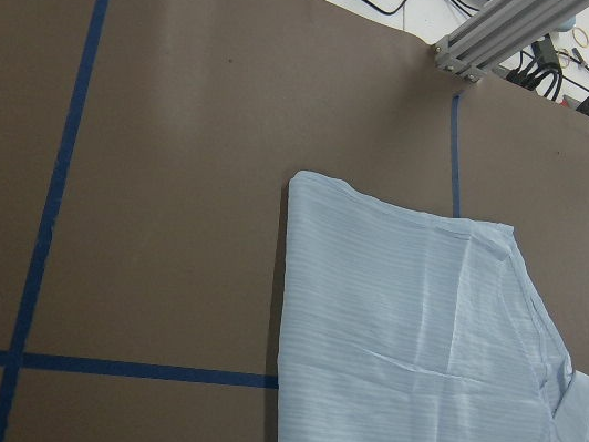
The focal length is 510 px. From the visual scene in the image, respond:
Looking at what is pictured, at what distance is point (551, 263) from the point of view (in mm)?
623

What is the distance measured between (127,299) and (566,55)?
3.028 ft

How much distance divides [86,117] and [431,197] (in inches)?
13.86

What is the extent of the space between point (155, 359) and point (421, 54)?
17.85 inches

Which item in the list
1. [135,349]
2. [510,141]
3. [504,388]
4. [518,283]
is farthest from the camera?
[510,141]

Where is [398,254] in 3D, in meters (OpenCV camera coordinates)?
(0.104, 0.033, 0.516)

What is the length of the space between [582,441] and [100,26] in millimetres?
640

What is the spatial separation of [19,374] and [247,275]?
181 millimetres

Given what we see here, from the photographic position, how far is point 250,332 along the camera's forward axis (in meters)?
0.425

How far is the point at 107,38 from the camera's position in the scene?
43.4 cm

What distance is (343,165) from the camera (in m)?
0.516

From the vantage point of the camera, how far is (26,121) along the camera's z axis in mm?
386

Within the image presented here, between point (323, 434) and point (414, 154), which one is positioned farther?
point (414, 154)

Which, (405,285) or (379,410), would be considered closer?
(379,410)

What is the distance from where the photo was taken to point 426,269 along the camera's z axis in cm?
52.8

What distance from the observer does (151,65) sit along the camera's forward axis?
44.6 centimetres

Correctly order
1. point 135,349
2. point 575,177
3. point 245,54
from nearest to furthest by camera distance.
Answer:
point 135,349 < point 245,54 < point 575,177

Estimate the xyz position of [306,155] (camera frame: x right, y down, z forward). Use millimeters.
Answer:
(11, -63, 498)

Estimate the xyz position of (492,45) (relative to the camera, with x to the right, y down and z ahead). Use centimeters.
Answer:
(22.0, -19.5, 57.2)

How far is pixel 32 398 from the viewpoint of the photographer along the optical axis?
1.124 feet

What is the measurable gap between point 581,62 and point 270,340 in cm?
87.8

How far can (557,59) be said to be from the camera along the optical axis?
904 mm

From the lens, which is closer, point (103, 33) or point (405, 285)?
point (103, 33)
